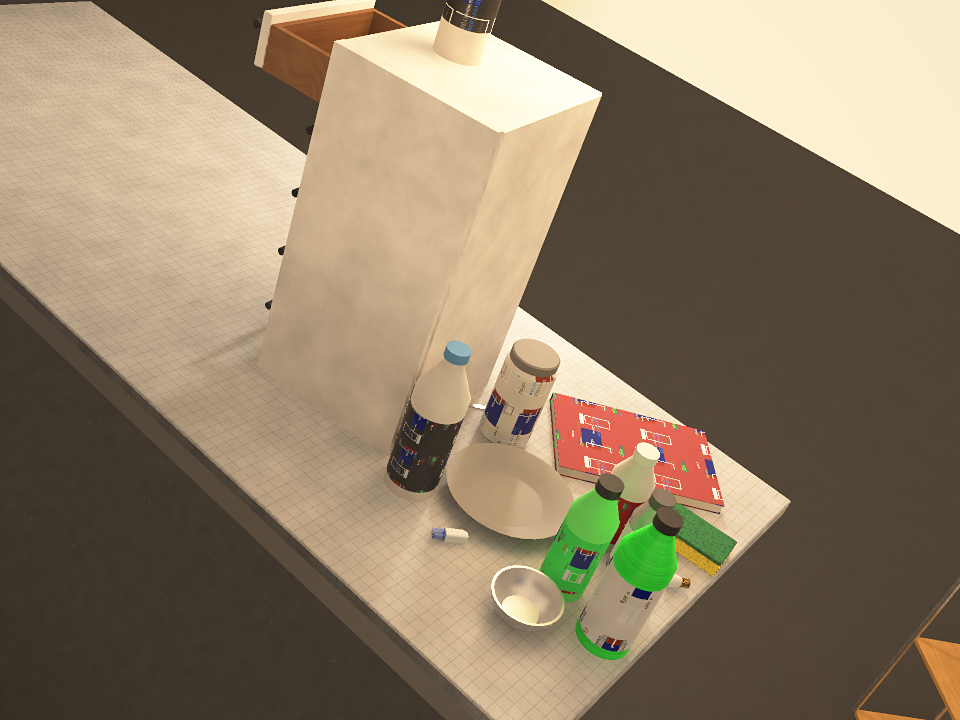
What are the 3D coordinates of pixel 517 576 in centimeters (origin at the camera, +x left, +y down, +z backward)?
(-4.3, 24.9, -122.2)

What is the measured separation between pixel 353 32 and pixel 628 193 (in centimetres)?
314.9

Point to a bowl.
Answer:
[526,598]

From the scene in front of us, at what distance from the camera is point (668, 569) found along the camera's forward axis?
3.676ft

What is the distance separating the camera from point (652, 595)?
113.2cm

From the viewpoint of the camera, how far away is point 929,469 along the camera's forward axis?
3375mm

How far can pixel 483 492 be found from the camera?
134.6 centimetres

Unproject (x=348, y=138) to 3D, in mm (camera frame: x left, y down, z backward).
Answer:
(149, -251, -1200)

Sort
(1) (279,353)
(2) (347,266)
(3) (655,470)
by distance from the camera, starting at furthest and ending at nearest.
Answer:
1. (3) (655,470)
2. (1) (279,353)
3. (2) (347,266)

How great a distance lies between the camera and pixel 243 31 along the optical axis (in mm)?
4527

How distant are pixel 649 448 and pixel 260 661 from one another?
0.535 metres

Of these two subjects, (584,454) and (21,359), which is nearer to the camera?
(21,359)

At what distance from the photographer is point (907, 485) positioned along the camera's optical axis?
3.258 metres

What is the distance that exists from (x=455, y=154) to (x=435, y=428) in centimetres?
31.6

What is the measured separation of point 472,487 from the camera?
53.03 inches

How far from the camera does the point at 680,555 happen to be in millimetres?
1372

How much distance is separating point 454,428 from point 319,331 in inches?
8.86

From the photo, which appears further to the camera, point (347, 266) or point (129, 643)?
point (347, 266)
